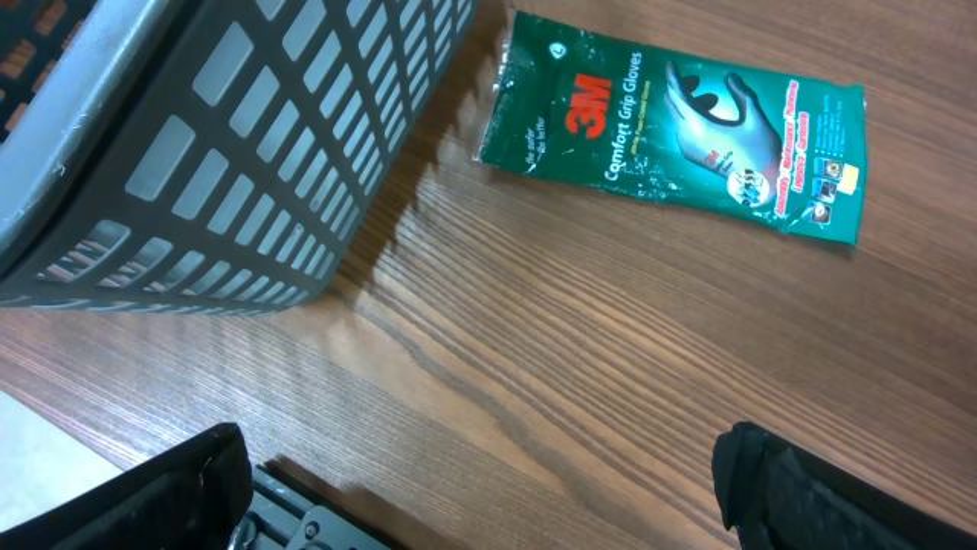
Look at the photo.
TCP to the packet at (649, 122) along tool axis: 13 in.
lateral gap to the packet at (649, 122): 5 in right.
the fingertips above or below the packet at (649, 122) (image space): Below.
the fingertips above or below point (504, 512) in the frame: Above.
